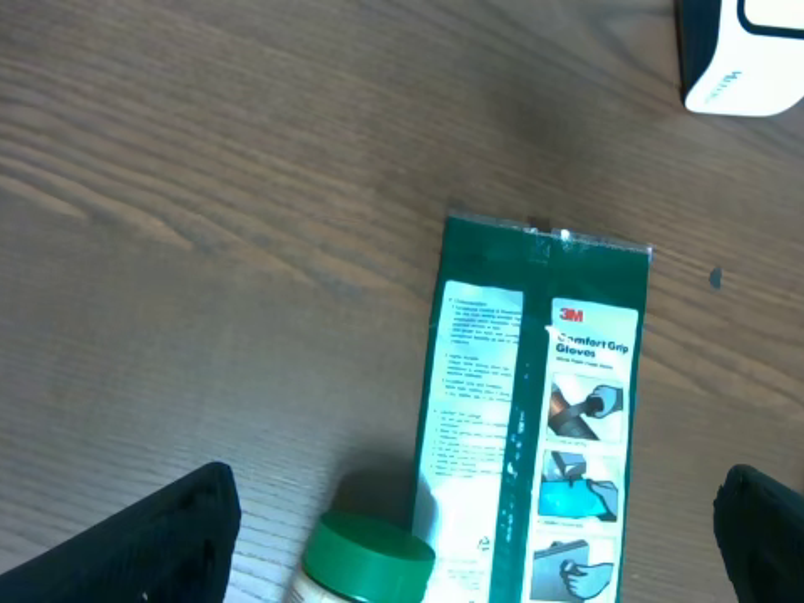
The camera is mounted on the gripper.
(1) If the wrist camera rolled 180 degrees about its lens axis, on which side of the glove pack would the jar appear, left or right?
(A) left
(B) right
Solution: B
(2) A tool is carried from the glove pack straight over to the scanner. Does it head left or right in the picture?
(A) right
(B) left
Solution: A
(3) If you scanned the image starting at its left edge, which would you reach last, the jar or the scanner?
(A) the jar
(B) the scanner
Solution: B
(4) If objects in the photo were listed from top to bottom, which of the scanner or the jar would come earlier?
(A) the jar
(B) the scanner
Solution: B
